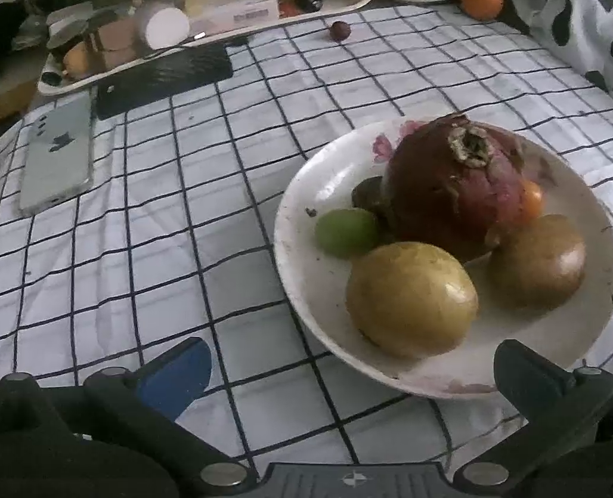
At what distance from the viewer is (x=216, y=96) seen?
387mm

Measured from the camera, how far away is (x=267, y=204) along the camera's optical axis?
296 mm

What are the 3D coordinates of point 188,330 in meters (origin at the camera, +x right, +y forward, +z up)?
(-0.067, 0.241, -0.045)

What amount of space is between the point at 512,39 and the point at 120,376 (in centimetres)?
49.4

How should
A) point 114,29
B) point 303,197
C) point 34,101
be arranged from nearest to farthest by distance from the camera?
point 303,197
point 114,29
point 34,101

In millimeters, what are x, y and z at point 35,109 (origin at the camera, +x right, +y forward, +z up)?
(-319, 427, 157)

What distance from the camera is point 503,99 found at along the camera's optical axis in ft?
1.138

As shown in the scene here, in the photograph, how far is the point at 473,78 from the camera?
37.1 cm

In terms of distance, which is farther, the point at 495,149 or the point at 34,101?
the point at 34,101

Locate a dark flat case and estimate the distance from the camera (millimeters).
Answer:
(163,80), 408 millimeters

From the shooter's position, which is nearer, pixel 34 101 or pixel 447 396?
pixel 447 396

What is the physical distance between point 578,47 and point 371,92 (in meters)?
0.241

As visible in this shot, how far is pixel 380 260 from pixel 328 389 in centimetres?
7.0

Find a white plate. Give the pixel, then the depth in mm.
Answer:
(297, 226), 254 mm

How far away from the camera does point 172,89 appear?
400 mm

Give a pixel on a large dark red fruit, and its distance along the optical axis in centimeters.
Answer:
[452, 184], 19.6 centimeters

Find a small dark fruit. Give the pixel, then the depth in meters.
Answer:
(340,30), 0.427 meters

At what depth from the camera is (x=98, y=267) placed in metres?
0.276

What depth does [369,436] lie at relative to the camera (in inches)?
7.70

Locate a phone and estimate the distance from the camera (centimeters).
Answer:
(59,154), 35.1 centimeters

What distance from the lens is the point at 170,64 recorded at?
0.423 metres

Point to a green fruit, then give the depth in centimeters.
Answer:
(345, 232), 24.2 centimeters

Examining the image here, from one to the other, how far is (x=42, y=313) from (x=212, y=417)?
14.4cm
